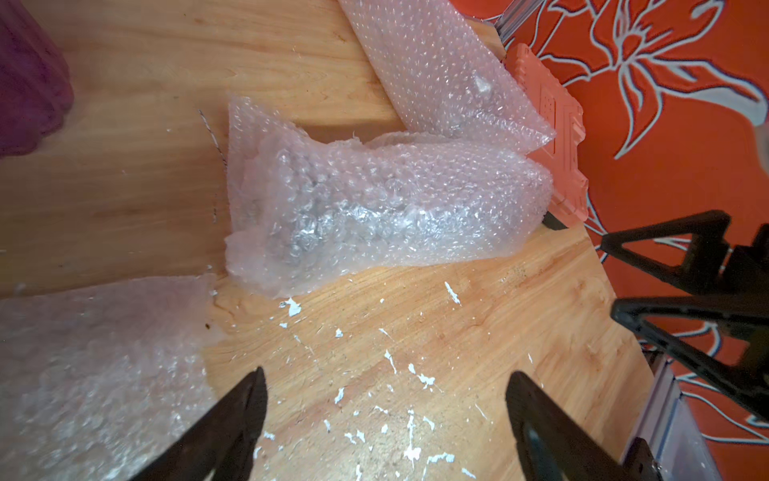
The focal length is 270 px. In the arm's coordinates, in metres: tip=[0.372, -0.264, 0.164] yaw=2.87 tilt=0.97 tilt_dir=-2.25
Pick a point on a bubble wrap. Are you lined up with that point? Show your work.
Bubble wrap: pixel (455, 95)
Where the gripper would land, going straight down: (298, 367)
Gap right in the image ≈ 0.104 m
Gap up in the image ≈ 0.230 m
Image right, in the arm's axes = (cos(yaw), sin(yaw)) = (cos(2.87), sin(2.87)) = (-0.963, 0.268)
Image up, in the arm's axes = (-sin(yaw), cos(yaw)) = (-0.268, -0.963)
Move = gap right * image right + gap up * image up = 0.104 * (-0.963, 0.268) + 0.230 * (-0.268, -0.963) = (-0.162, -0.194) m
Goal = tip + move = (0.372, -0.264) + (-0.162, -0.194) = (0.210, -0.458) m
Distance to move = sqrt((-0.162)^2 + (-0.194)^2) = 0.253 m
Lined up (within 0.02 m)? 0.253 >= 0.02, so no
